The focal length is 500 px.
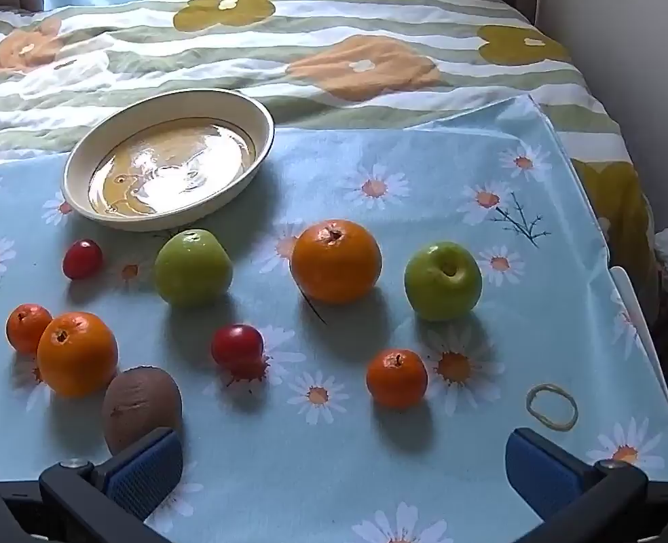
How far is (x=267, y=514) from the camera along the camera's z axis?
0.841 ft

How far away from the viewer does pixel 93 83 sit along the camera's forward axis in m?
0.954

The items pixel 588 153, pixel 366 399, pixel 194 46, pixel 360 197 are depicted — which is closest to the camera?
pixel 366 399

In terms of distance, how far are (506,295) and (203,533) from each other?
25.8cm

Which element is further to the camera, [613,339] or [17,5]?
[17,5]

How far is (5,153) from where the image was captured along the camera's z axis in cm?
83.0

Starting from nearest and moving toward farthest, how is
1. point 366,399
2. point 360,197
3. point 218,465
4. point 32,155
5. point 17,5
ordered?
point 218,465
point 366,399
point 360,197
point 32,155
point 17,5

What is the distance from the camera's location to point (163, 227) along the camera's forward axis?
38.5cm

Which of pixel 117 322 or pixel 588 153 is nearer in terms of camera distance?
pixel 117 322

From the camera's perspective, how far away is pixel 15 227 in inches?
16.42

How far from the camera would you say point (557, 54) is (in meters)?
0.948

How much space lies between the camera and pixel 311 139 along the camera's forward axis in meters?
0.476

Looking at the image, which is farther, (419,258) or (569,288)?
(569,288)

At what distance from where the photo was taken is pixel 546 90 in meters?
0.813

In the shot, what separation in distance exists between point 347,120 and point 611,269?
1.836 ft

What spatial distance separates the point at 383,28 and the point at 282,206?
2.648 ft

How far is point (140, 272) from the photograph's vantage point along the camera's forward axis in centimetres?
37.4

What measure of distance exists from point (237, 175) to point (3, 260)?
23.1cm

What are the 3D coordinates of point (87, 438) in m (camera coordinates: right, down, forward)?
(-0.159, 0.105, 0.285)

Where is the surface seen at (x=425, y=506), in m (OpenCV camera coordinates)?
(0.051, 0.130, 0.258)

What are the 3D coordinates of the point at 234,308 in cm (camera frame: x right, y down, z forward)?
(-7.0, 2.5, 35.1)

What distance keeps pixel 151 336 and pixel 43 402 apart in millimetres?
93

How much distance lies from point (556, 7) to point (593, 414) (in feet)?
4.394
